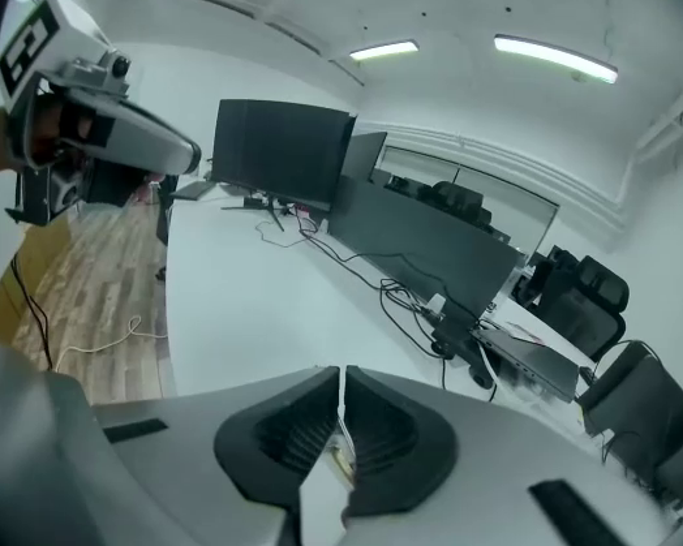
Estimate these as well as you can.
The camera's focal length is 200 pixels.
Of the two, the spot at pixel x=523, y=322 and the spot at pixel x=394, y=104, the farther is the spot at pixel x=394, y=104.
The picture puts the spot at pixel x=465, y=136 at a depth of 2.21m.
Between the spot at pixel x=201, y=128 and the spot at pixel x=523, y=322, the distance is 4.24m.
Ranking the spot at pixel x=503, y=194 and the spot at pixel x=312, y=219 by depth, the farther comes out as the spot at pixel x=503, y=194.
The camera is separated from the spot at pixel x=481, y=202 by 0.95m.
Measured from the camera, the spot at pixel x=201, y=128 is 2.31m away.
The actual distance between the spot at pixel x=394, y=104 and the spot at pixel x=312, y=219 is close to 4.07m.
